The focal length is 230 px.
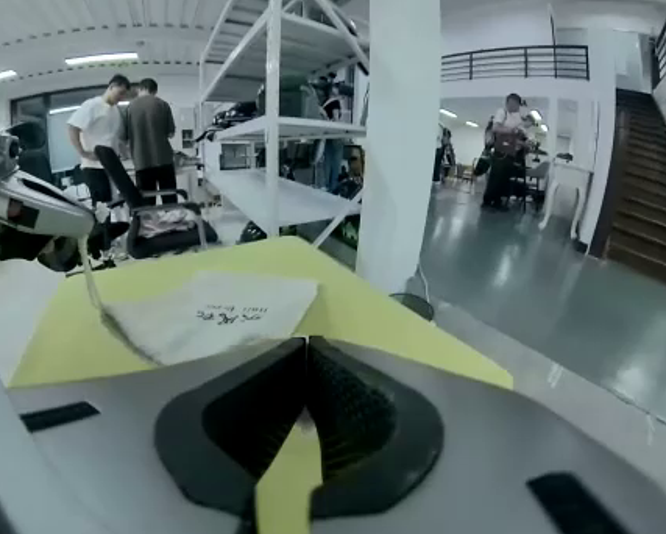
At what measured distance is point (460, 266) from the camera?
158.9cm

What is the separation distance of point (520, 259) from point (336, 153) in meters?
2.683

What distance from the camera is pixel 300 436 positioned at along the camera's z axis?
0.724 ft

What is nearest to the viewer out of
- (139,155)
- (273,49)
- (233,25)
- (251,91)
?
(273,49)

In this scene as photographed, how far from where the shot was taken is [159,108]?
1286 mm

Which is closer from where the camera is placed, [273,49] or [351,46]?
[273,49]

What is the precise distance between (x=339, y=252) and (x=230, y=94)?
1691 mm

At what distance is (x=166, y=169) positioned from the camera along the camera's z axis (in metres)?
1.528

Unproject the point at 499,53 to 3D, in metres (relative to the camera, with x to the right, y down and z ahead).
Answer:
(4.159, -4.739, 3.615)

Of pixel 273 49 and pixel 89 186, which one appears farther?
pixel 89 186

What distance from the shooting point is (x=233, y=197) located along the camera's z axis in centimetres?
134.9

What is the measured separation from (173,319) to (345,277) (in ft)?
1.083

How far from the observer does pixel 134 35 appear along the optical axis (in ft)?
5.556

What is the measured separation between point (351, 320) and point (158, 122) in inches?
79.98

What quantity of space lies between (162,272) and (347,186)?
1.434m

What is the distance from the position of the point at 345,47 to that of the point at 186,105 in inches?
192.51

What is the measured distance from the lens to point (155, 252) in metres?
1.066

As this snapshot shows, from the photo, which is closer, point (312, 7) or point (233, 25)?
point (312, 7)

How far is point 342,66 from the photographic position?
106.7cm

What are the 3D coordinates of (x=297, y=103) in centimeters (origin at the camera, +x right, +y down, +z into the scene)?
(-16.1, -77.4, 95.1)

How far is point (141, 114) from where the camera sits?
3.990 ft

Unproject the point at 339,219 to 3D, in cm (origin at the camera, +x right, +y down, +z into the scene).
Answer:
(3.1, -22.2, 109.8)

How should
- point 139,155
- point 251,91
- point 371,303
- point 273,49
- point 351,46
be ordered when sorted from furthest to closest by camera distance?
1. point 251,91
2. point 139,155
3. point 351,46
4. point 273,49
5. point 371,303
